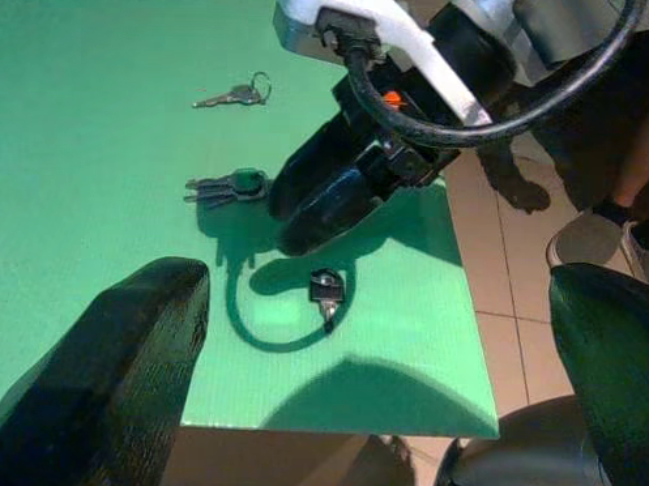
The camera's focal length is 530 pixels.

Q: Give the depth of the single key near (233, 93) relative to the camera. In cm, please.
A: I'd say 41.2 cm.
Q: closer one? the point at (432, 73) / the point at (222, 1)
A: It looks like the point at (432, 73) is nearer.
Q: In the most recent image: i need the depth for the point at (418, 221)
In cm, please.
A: Depth: 36.3 cm.
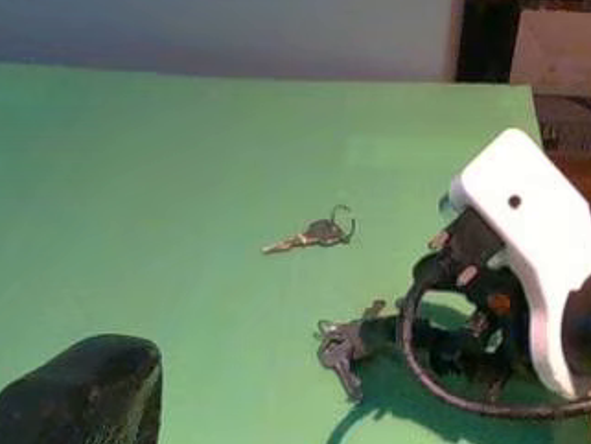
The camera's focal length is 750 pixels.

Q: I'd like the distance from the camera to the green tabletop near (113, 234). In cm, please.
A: Looks like 48.9 cm.
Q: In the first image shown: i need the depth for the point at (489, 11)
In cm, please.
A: I'd estimate 21.5 cm.
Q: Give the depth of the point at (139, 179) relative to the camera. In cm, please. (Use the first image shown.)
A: Estimated at 33.8 cm.
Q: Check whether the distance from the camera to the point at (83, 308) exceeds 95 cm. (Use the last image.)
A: Nope.
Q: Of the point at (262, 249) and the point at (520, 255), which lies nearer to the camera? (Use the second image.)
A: That's the point at (520, 255).
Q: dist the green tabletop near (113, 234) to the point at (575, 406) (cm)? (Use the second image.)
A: Estimated: 31.4 cm.
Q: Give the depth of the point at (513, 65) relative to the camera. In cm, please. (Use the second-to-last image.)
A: About 22.9 cm.
